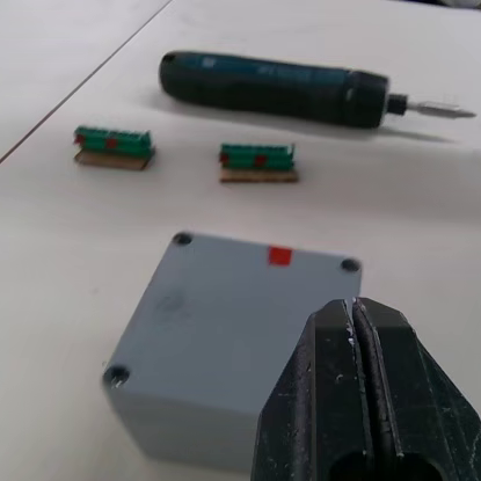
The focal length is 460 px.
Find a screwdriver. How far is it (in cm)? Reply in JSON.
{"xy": [333, 95], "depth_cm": 32.4}
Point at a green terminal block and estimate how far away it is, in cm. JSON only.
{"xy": [238, 157], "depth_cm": 28.4}
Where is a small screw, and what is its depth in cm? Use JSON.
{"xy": [350, 265], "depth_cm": 17.3}
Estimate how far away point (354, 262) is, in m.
0.175
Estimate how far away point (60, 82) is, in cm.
35.5
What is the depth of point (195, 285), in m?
0.159
